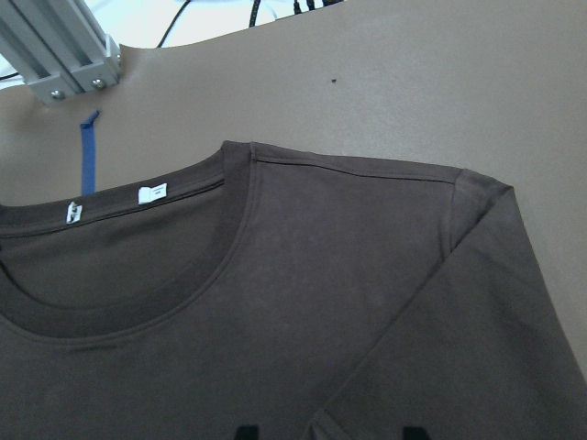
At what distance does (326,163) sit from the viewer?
28.0cm

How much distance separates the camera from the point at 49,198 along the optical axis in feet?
0.973

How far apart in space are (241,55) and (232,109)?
54 millimetres

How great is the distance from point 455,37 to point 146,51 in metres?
0.243

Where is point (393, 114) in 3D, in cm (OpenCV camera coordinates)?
(6.8, -7.2, 29.1)

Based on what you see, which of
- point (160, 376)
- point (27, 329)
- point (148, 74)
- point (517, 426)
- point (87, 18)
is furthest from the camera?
point (148, 74)

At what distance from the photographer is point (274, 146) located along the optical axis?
0.954 feet

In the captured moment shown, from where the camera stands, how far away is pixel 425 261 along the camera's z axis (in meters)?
0.242

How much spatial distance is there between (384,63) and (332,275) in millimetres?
167

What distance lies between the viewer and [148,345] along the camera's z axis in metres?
0.241

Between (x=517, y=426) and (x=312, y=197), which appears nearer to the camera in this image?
(x=517, y=426)

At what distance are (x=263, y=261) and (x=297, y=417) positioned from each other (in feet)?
0.287

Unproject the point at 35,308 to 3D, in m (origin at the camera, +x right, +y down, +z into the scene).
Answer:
(-0.159, 0.055, 0.259)

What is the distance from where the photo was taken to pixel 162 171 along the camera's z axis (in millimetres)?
294

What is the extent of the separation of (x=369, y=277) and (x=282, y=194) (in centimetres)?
7.7

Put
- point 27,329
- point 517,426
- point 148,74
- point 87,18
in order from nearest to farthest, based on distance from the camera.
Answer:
point 517,426
point 27,329
point 87,18
point 148,74

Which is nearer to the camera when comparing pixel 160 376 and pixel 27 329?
pixel 160 376

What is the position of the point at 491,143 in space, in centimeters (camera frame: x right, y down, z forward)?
(12.5, -4.8, 27.1)

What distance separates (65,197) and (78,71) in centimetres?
9.5

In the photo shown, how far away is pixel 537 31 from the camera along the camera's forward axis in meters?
0.306

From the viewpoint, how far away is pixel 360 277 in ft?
0.799

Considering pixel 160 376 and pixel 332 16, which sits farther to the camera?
pixel 332 16

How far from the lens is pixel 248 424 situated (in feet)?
0.711
